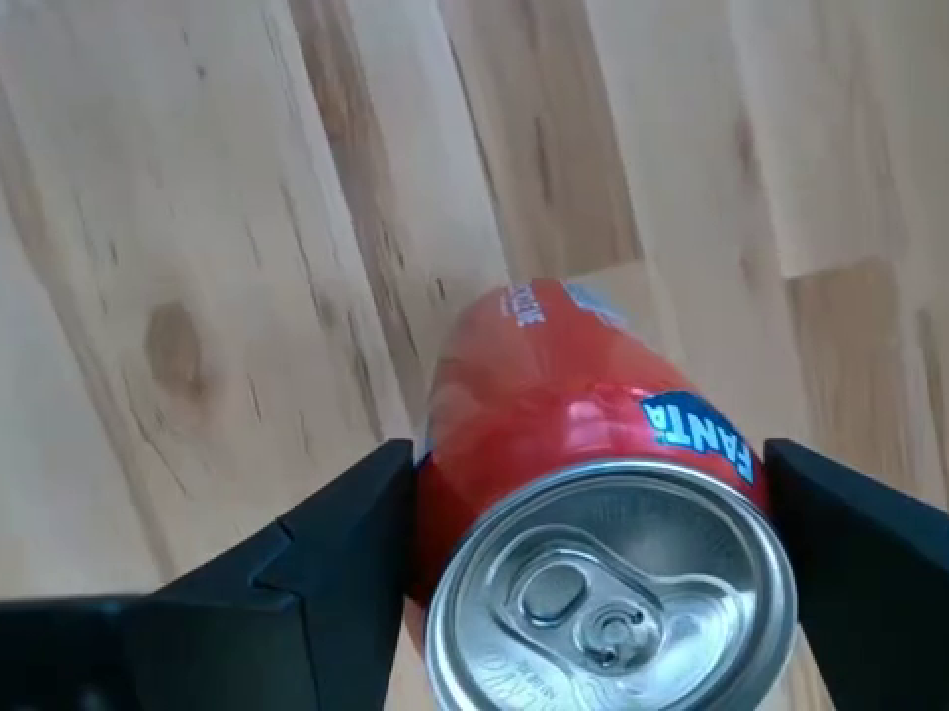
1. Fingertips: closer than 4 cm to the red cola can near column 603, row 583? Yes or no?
yes
